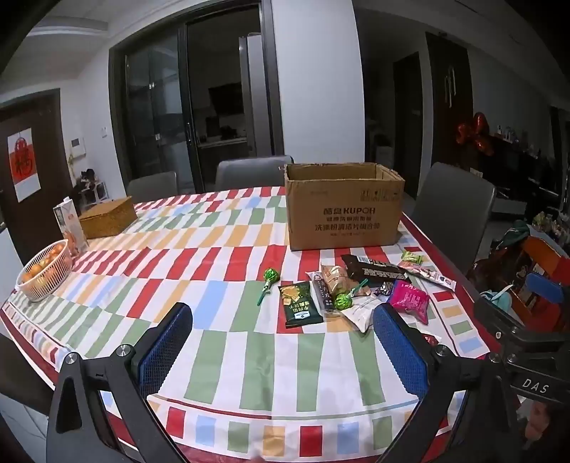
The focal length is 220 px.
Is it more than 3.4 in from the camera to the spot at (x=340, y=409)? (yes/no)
yes
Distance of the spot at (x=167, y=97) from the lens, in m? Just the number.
1.365
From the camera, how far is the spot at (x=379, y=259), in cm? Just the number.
40.6
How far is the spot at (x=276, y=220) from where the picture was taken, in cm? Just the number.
59.0
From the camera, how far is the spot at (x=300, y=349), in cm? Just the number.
25.8
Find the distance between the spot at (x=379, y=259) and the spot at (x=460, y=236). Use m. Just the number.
0.531
